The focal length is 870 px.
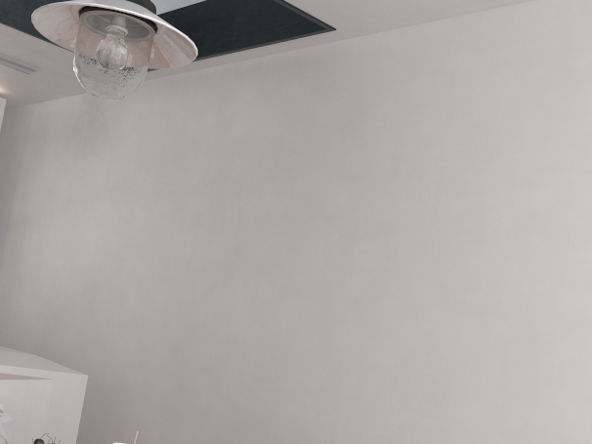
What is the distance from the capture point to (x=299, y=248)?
3.76m

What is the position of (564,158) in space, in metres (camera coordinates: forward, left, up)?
(3.00, -0.89, 0.21)

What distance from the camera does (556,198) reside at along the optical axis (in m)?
2.98

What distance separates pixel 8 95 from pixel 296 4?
2881 mm

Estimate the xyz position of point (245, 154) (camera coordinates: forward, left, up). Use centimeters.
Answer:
(415, 24, 32)

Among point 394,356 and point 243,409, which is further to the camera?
point 243,409

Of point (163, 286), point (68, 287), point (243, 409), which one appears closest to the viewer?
point (243, 409)

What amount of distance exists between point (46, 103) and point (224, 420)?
9.32ft

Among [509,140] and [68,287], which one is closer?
[509,140]

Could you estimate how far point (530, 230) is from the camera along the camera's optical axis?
3019 millimetres

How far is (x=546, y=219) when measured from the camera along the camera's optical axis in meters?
2.99

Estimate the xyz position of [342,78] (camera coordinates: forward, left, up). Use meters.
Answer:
(3.81, -0.20, 0.62)

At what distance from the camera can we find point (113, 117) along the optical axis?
16.6 ft

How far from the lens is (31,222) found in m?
5.50

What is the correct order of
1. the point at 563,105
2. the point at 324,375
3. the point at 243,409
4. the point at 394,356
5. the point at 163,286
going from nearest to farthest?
the point at 563,105 → the point at 394,356 → the point at 324,375 → the point at 243,409 → the point at 163,286

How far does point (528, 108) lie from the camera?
10.3 ft

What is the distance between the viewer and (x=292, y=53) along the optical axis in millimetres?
4078

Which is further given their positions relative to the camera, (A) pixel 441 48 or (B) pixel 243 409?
(B) pixel 243 409

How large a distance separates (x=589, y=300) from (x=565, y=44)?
2.95ft

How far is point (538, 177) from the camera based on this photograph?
3046mm

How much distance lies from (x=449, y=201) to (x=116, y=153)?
7.68 ft

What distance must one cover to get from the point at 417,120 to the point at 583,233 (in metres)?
0.86

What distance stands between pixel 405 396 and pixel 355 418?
0.25 metres
